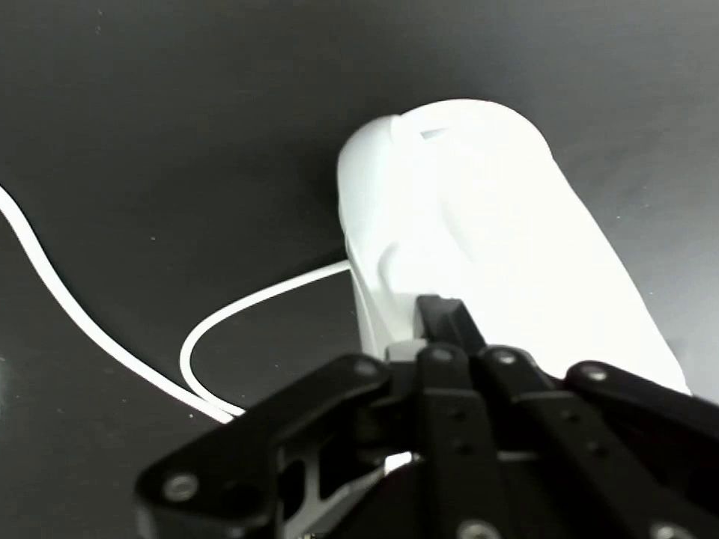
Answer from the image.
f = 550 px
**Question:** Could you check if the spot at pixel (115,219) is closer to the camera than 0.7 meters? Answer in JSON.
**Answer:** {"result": true}

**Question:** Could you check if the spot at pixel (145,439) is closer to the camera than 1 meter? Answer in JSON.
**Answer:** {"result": true}

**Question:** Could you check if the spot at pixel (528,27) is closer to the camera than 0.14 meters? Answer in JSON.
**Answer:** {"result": false}

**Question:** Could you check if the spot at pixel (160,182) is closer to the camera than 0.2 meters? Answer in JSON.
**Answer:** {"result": false}

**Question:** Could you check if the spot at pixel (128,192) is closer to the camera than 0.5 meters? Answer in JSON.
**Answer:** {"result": true}

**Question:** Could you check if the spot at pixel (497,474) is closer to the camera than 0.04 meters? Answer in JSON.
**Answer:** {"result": false}

